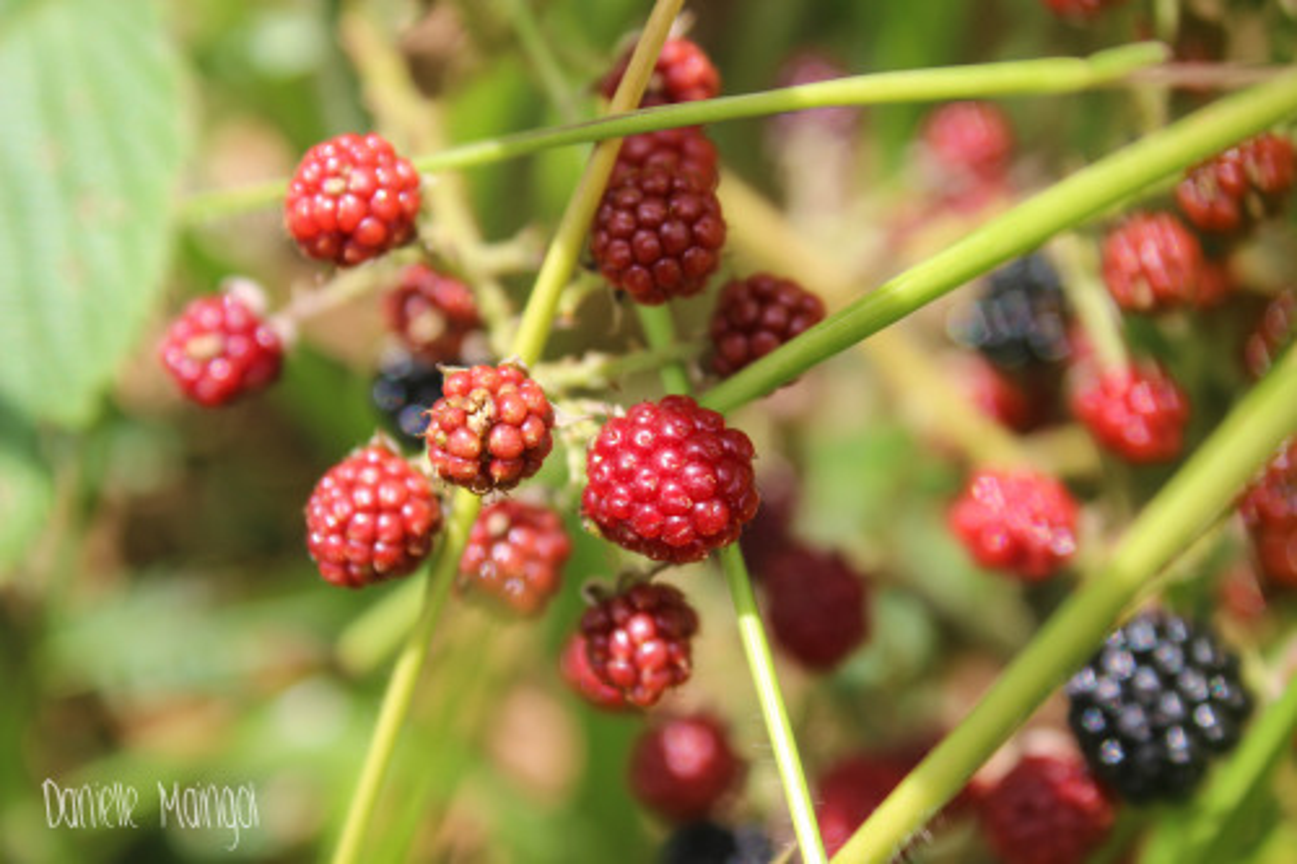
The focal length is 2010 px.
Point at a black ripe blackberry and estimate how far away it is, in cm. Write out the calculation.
Pixel: (1158, 707)
Edges: (1119, 792), (1194, 626)
Size in the image = √((1194 − 1119)² + (792 − 626)²) = 182 px
Physical size ≈ 1.6 cm
Depth = focal length × physical size / size in the image = 2010 × 1.6 / 182 = 17.7 cm
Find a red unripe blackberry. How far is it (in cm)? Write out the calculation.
Pixel: (670, 481)
Edges: (587, 476), (756, 486)
Size in the image = √((756 − 587)² + (486 − 476)²) = 169 px
Physical size ≈ 1.2 cm
Depth = focal length × physical size / size in the image = 2010 × 1.2 / 169 = 14.3 cm
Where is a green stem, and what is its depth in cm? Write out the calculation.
Pixel: (758, 105)
Edges: (190, 198), (1163, 50)
Size in the image = √((1163 − 190)² + (198 − 50)²) = 984 px
Physical size ≈ 7.7 cm
Depth = focal length × physical size / size in the image = 2010 × 7.7 / 984 = 15.7 cm
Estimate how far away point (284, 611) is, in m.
0.261
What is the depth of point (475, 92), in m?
0.254
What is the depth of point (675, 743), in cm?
20.2
